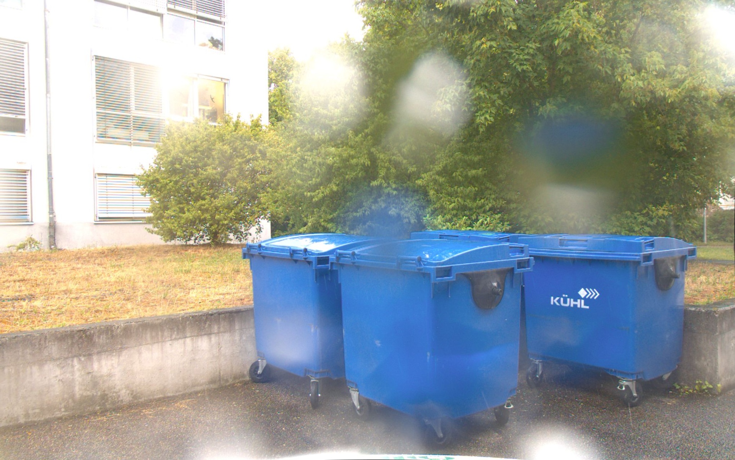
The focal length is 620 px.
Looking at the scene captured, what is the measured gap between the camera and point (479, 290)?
4.11m

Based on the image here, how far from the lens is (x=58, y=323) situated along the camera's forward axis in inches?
216

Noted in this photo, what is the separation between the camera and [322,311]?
4.95m

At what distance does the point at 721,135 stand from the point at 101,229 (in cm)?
1513

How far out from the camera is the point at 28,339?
453 centimetres

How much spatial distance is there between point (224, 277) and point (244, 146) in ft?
20.5

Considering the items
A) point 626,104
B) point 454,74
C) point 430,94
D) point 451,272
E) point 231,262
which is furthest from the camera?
point 231,262

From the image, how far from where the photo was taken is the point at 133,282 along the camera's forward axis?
28.2 ft

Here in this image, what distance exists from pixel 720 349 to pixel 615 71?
4.28 metres

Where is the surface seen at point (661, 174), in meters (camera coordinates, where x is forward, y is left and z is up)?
(10.40, -4.84, 0.83)

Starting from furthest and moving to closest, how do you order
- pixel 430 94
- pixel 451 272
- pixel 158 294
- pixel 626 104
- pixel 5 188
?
1. pixel 5 188
2. pixel 430 94
3. pixel 626 104
4. pixel 158 294
5. pixel 451 272

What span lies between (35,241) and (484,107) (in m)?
11.8

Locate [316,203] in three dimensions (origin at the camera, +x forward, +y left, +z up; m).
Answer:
(11.38, 1.05, 0.40)

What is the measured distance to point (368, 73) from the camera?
31.9 feet

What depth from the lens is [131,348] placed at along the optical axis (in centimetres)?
504

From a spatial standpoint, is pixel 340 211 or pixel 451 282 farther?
pixel 340 211

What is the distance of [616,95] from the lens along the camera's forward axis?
28.5 feet

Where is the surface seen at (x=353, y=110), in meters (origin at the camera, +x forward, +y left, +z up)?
(9.69, 0.31, 1.73)

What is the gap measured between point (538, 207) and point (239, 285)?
15.8 ft

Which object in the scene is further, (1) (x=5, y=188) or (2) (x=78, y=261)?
(1) (x=5, y=188)

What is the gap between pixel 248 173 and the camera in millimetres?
14626

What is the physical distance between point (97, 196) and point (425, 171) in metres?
10.8

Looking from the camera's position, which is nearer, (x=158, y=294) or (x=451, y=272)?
(x=451, y=272)
